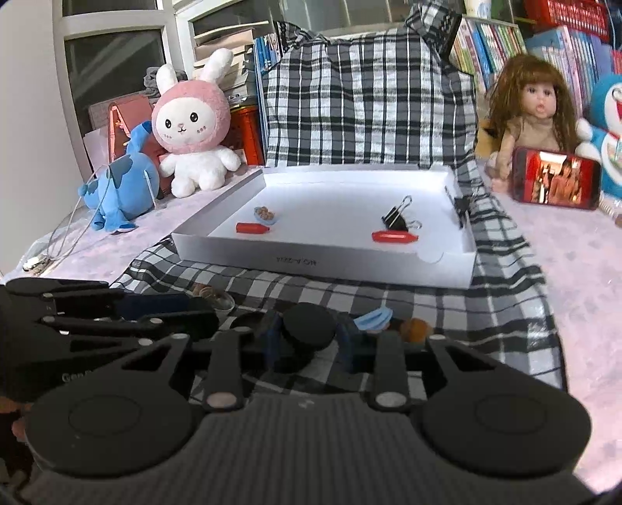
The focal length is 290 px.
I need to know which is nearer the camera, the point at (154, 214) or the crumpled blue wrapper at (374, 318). crumpled blue wrapper at (374, 318)
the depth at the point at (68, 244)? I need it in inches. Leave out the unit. 17.7
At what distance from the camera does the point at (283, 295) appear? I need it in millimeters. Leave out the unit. 234
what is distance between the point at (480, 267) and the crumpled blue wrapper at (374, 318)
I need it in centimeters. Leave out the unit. 12.2
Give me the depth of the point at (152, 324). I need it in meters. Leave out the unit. 0.137
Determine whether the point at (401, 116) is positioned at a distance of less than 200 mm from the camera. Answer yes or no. no
